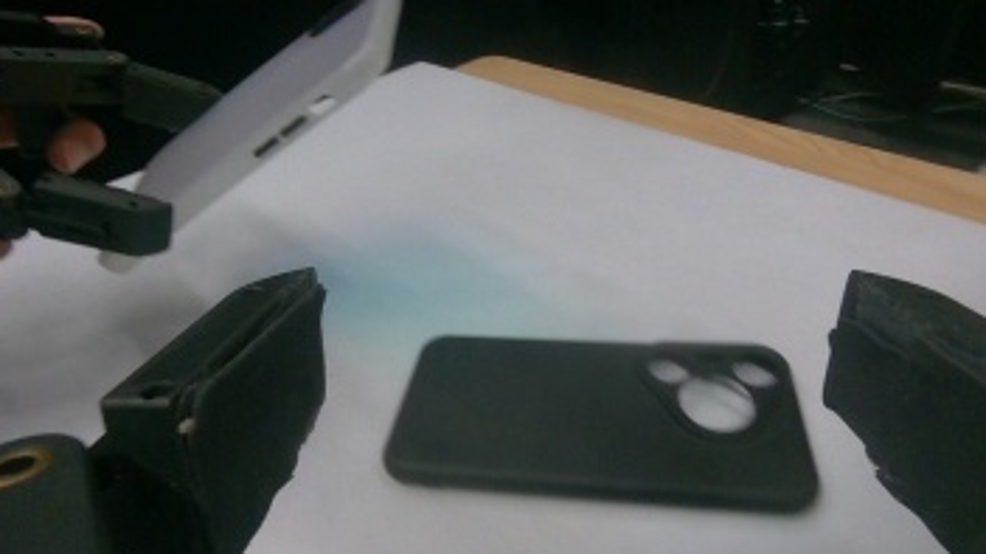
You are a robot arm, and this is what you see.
**The black case at <602, 420>: how long? A rough figure will do.**
I'd say 0.16 m.

**How far apart are the lifted case at <271, 102> and the black case at <602, 420> in real space, point to point? A rough figure will do.**
Roughly 0.17 m in a straight line.

**Let me know the depth of the black case at <602, 420>. A rough figure will do.**
Looks like 0.24 m.

